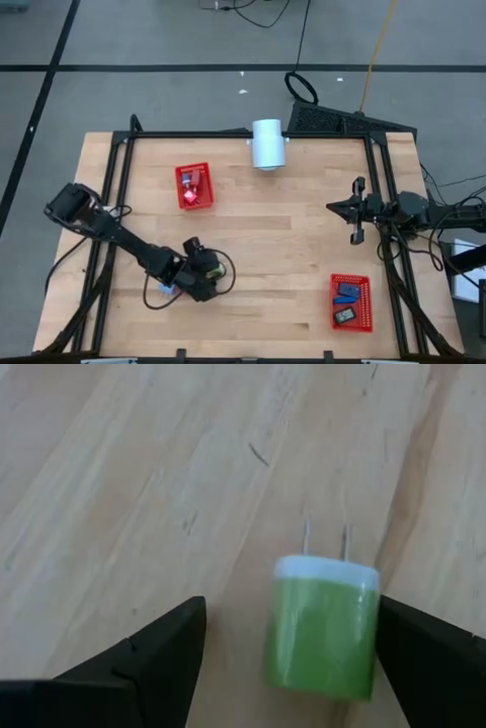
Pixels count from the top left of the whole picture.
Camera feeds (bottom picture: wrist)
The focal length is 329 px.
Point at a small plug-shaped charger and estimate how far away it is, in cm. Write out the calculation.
Location: (323, 624)
Endpoints: (274, 605), (377, 614)
Apparent span = √((377 − 274)² + (614 − 605)²) = 103 px
Real span ≈ 3.0 cm
Depth = focal length × real span ÷ apparent span = 329 × 3.0 ÷ 103 = 9.6 cm
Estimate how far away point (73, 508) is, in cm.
12.9
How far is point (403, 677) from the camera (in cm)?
8.7
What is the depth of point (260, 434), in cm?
13.4
